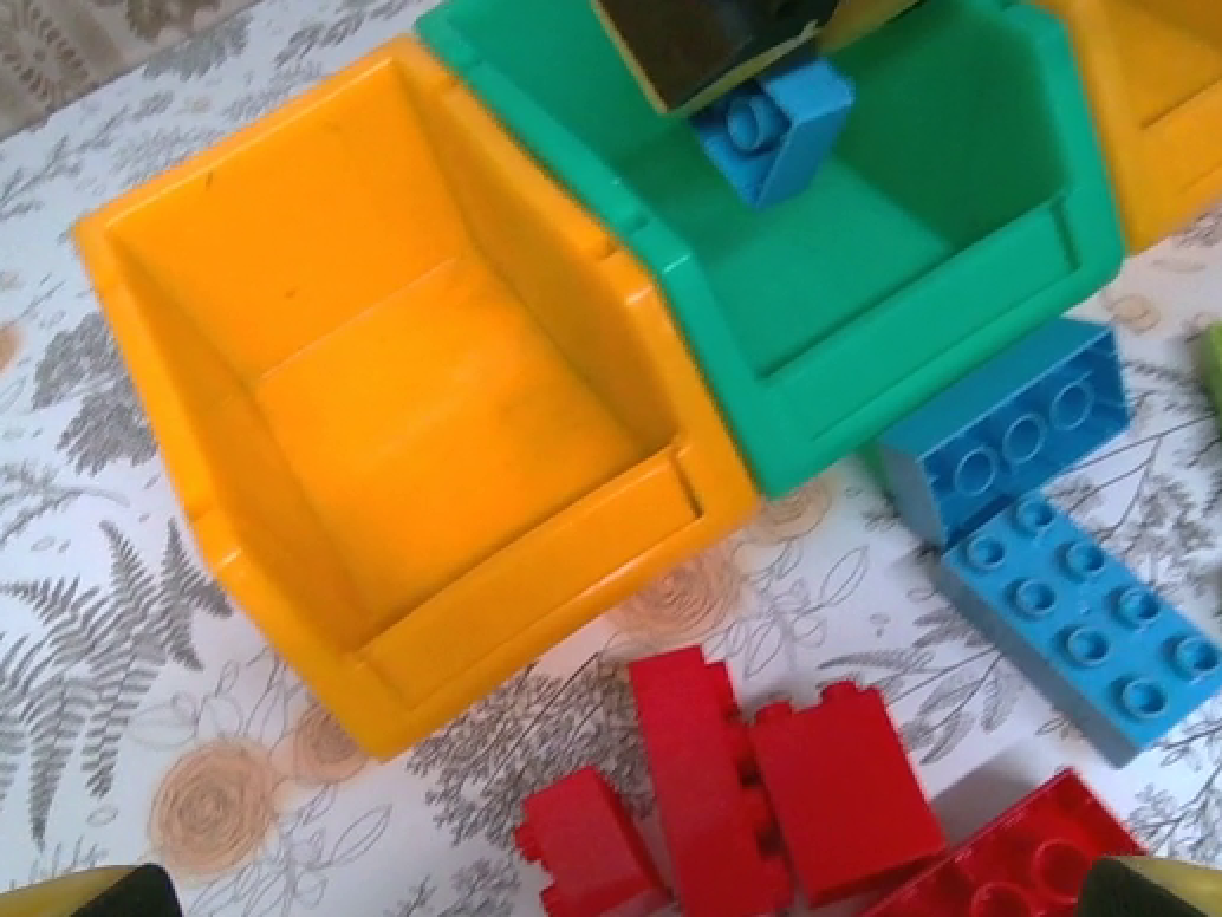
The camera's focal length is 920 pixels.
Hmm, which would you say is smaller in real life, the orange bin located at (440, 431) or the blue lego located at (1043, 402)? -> the blue lego
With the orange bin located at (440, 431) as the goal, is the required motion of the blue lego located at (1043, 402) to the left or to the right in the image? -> left
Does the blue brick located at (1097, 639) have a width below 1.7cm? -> nope
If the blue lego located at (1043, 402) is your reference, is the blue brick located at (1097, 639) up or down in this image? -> down
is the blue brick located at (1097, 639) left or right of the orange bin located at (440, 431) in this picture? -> right
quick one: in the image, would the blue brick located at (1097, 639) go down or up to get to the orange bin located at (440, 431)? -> up
